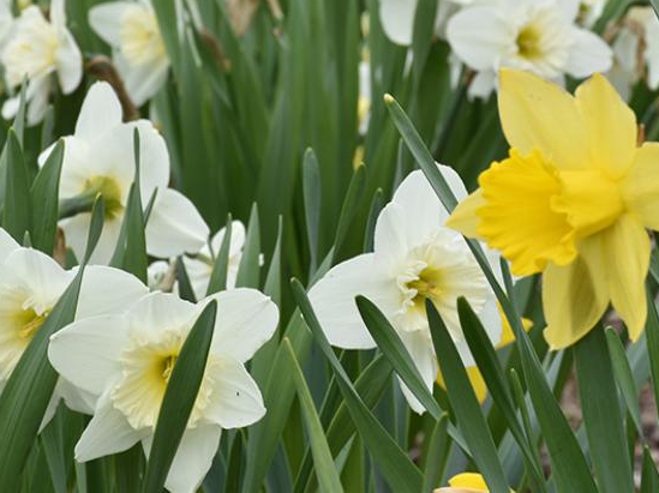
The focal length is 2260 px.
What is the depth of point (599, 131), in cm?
69.9
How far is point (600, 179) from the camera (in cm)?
69.6
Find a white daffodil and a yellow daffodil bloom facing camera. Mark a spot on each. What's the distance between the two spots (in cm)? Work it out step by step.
White daffodil: at (408, 278), depth ≈ 82.1 cm
Yellow daffodil bloom facing camera: at (581, 200), depth ≈ 69.0 cm
Offset in the image plane ≈ 7.4 cm
Depth offset = 82.1 − 69.0 = 13.1 cm
Straight-line distance = √(offset in the image plane² + depth offset²) = √(7.4² + 13.1²) = 15.0 cm
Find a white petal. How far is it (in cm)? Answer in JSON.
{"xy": [345, 300], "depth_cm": 82.1}
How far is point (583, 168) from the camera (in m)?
0.706
